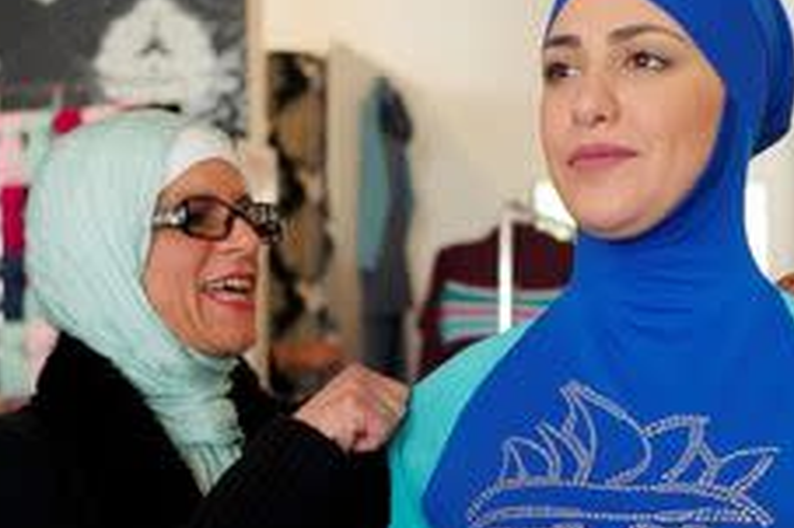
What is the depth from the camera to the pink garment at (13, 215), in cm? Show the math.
Edges: (15, 185), (10, 254)
Real size parallel to the image plane ~ 13.4 cm
Size in pixels = sqrt((15 - 10)**2 + (254 - 185)**2) = 69 px
Focal length ~ 1780 px
Depth = focal length * real size / size in pixels = 1780 * 13.4 / 69 = 345.7 cm
